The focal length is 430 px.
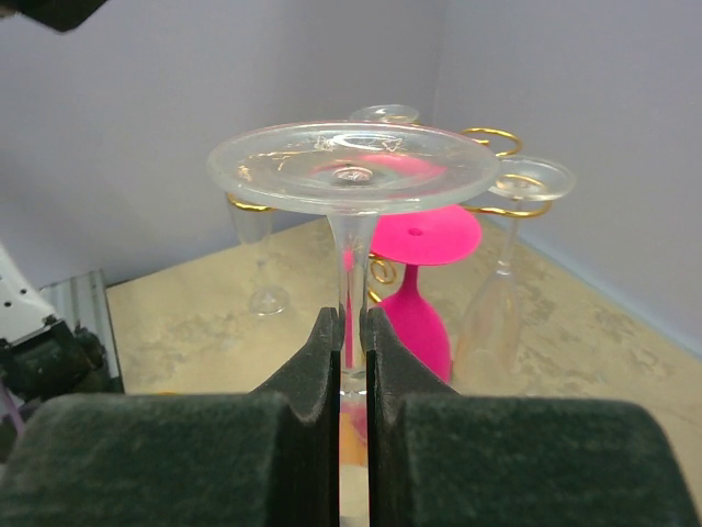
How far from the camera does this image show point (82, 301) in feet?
2.347

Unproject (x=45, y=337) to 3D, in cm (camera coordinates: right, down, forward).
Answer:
(-33.6, 7.3, 45.7)

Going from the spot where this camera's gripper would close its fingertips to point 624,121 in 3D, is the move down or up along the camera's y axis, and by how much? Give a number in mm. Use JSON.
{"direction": "up", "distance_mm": 228}

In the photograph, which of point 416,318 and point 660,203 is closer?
point 416,318

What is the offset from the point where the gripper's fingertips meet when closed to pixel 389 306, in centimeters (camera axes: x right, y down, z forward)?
(2.3, 1.0, 14.4)

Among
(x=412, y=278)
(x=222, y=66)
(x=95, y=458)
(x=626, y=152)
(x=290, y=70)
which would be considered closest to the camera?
(x=95, y=458)

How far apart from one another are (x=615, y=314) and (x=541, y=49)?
0.439 meters

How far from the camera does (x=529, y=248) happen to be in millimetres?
806

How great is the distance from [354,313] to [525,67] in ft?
2.465

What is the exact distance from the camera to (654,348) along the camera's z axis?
2.026 feet

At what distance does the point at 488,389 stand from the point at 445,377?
0.283 m

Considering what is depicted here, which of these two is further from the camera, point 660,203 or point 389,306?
point 660,203

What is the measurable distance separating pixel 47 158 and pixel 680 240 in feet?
3.055

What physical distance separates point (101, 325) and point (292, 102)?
0.496 meters

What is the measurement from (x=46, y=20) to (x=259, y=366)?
494 millimetres

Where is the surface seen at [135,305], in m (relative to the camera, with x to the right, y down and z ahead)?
(-0.369, 0.060, 0.710)

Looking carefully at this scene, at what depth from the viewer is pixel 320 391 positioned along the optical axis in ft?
0.255

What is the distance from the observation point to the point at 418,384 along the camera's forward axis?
0.267 feet

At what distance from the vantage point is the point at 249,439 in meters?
0.033

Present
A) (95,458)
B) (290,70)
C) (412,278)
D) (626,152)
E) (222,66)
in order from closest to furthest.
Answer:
(95,458) < (412,278) < (626,152) < (222,66) < (290,70)

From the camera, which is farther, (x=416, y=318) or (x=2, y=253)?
(x=2, y=253)

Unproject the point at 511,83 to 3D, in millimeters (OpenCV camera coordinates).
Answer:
(272, -329, 759)

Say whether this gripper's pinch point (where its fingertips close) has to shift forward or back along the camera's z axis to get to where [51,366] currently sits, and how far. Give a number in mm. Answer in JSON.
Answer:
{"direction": "forward", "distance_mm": 307}

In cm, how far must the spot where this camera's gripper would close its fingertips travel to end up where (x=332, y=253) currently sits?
66.8

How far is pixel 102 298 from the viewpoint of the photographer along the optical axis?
72.0cm

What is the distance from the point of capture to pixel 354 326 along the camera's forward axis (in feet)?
0.415

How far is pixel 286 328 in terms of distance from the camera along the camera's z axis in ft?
2.177
